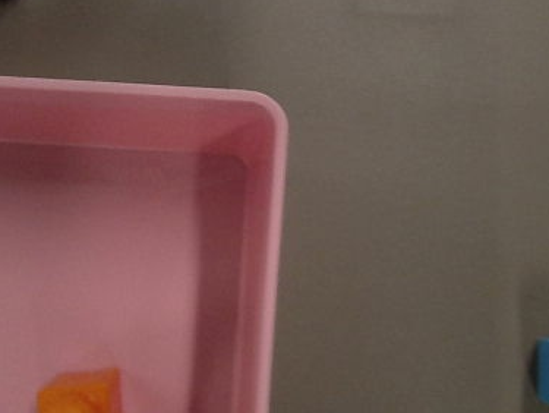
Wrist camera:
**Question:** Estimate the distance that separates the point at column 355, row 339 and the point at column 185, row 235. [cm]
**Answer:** 10.2 cm or so.

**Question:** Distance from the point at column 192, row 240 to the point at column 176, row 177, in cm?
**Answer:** Straight line: 3.4 cm.

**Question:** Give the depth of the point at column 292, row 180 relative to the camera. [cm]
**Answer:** It's 35.9 cm away.

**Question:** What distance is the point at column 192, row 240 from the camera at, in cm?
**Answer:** Estimated at 35.1 cm.

